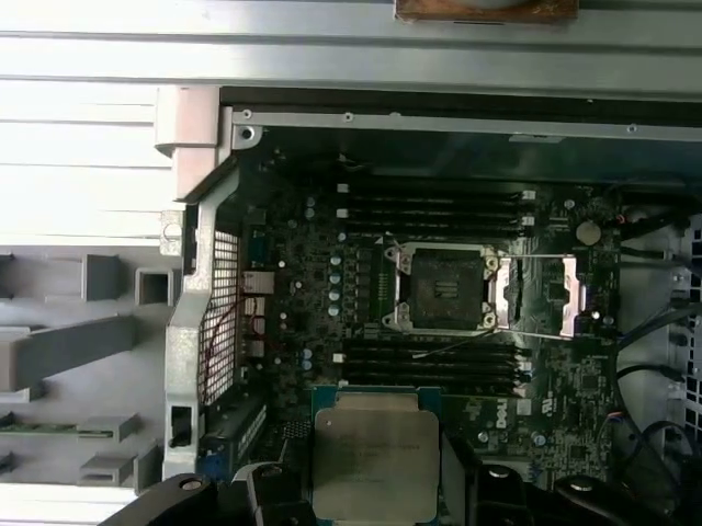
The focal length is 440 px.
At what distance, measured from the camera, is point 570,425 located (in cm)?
35.6

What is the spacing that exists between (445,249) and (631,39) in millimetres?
251

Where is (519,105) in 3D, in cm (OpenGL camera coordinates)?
(8.2, 7.8, -20.9)

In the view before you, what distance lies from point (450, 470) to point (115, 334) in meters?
0.31

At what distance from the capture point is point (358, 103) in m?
0.21

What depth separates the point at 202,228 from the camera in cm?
22.7

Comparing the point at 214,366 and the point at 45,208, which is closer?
the point at 214,366

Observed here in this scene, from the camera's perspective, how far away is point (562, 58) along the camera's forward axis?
0.38 metres

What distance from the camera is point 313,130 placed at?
222 millimetres

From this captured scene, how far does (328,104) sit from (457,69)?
0.22 meters

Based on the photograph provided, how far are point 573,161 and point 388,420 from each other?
8.53 inches

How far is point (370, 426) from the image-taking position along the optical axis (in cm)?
14.8

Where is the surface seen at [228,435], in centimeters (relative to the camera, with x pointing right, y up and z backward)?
(-7.1, -10.0, -25.7)

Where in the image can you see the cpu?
(376, 460)

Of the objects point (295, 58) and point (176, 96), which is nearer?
point (176, 96)

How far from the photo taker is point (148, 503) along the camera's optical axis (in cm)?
9.3

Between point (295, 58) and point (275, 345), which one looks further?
point (295, 58)

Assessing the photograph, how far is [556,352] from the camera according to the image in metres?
0.35
